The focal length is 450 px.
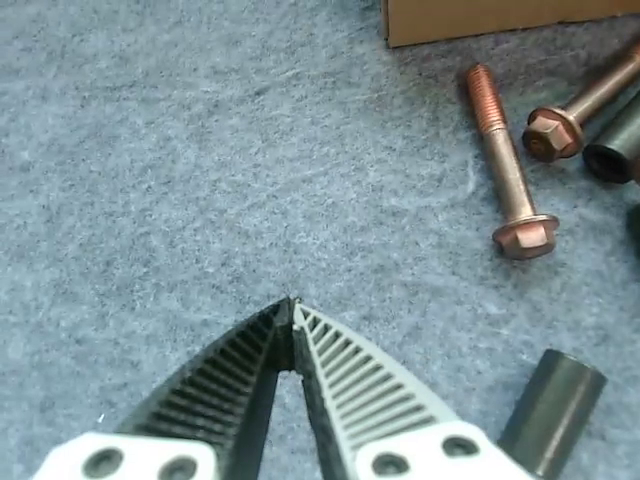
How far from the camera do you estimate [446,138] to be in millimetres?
165

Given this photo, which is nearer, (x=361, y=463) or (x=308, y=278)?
(x=361, y=463)

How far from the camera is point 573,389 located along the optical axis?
12.5cm

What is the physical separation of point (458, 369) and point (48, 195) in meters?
0.175

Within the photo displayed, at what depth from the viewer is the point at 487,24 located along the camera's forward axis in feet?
0.553

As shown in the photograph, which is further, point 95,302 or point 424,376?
point 95,302

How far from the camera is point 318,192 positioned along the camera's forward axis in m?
0.168

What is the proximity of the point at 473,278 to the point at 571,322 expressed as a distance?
32 millimetres

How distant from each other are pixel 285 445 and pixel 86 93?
0.168 meters

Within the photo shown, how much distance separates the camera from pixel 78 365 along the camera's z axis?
168 millimetres

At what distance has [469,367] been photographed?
14.5 centimetres

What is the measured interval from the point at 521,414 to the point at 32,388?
0.170 meters

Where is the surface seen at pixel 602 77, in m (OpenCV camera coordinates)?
(0.095, -0.054, 0.152)

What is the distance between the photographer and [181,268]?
170mm

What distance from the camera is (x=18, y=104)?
0.675 ft

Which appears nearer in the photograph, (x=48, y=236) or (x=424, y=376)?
(x=424, y=376)

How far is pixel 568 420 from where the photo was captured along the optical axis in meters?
0.124

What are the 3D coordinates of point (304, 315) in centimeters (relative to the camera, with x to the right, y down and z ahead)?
(-0.4, 2.0, 11.6)

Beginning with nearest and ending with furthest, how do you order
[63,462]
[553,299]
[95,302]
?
[63,462]
[553,299]
[95,302]

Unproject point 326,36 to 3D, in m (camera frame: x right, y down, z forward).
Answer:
(0.002, -0.082, 0.184)

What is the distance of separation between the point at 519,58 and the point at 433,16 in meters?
0.036

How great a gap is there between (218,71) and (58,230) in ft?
0.303

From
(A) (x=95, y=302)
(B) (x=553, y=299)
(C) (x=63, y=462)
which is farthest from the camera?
(A) (x=95, y=302)
